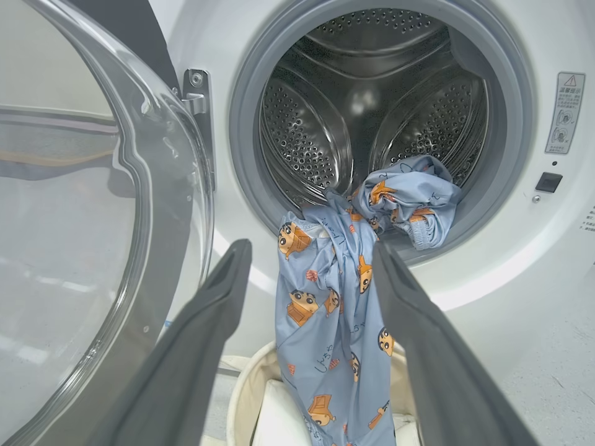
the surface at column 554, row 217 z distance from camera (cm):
33
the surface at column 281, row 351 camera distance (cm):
42
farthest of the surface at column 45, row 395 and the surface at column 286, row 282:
surface at column 286, row 282
